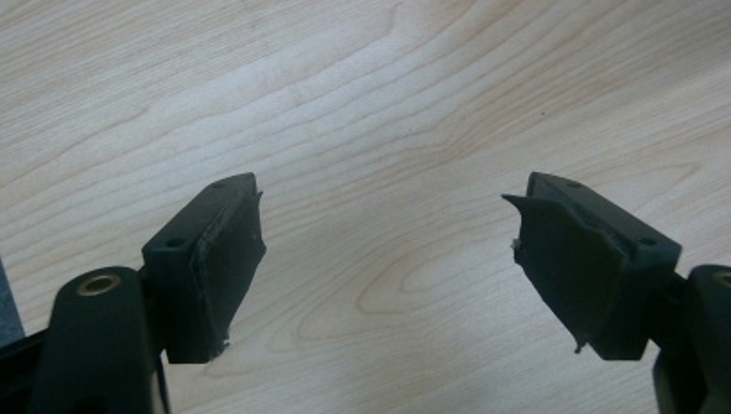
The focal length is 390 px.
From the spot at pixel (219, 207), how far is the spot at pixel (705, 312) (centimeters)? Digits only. 9.2
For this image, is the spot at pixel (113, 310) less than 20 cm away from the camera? yes
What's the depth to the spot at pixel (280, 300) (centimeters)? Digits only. 17.8
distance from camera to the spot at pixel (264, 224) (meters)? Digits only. 0.183
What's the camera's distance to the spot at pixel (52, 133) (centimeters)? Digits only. 18.9
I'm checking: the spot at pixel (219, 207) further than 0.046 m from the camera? yes
